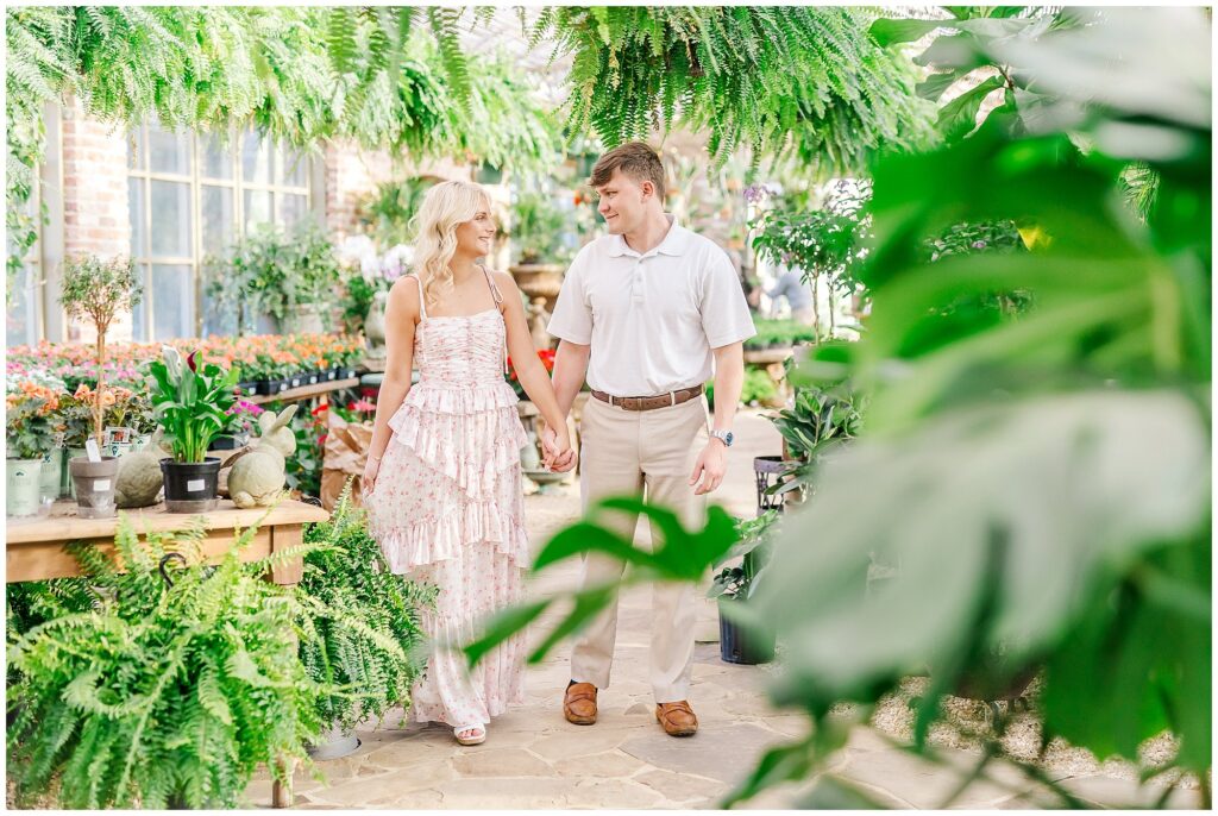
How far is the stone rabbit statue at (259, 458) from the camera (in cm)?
274.8
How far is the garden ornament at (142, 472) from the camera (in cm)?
275.2
